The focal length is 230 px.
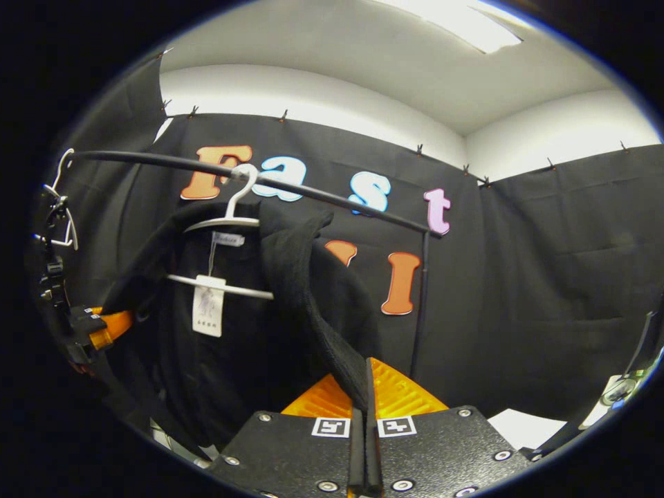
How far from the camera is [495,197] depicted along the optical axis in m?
1.172

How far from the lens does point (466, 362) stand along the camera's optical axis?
3.220ft

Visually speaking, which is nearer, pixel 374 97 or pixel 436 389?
pixel 436 389

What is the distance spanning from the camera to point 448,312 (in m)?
1.009

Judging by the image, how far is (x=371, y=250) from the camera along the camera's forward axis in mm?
973

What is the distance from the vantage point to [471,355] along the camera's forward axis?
0.998 m

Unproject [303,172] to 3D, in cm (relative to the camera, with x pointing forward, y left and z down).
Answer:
(95.8, 13.8, -39.6)

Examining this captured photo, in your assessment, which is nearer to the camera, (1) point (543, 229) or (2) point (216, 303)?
(2) point (216, 303)

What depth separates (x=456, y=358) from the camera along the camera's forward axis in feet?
3.190

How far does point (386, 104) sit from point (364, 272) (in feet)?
6.581

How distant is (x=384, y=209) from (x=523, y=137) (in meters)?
1.916

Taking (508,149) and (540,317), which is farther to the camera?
(508,149)

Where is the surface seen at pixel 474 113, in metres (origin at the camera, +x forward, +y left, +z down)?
(1.647, -1.530, -1.777)

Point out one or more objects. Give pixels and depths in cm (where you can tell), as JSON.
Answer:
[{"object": "white hanger", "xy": [229, 221]}, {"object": "black clothes rail", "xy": [301, 190], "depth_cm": 35.1}]

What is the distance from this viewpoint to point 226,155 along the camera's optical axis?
883 mm

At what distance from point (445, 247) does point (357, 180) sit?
608mm

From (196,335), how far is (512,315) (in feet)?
4.584

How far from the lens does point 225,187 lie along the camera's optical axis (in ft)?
2.822
